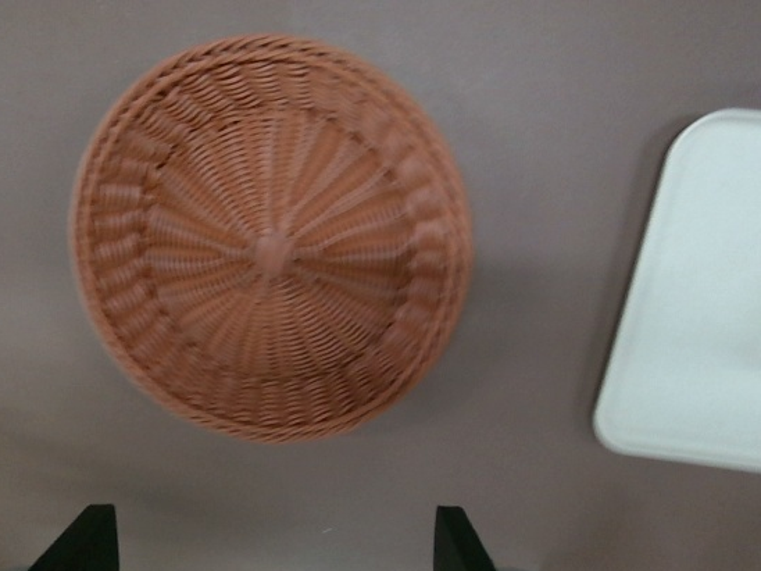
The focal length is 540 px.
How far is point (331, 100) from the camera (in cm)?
37.4
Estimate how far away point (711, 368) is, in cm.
42.4
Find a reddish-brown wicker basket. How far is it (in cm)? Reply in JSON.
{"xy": [274, 236], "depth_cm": 42.5}
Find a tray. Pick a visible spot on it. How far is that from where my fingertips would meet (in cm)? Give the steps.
Where the fingertips would meet: pixel (280, 513), depth ≈ 16.3 cm
Tray: pixel (706, 318), depth ≈ 41.3 cm
Ahead = object depth - fingertip depth = 41.3 - 16.3 = 25.0 cm
Right of the fingertips ≈ 31.0 cm
Down from the fingertips ≈ -6.9 cm
Straight-line distance = √(ahead² + right² + down²) = √(25.0² + 31.0² + (-6.9)²) = 40.4 cm
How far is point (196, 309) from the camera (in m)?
0.449
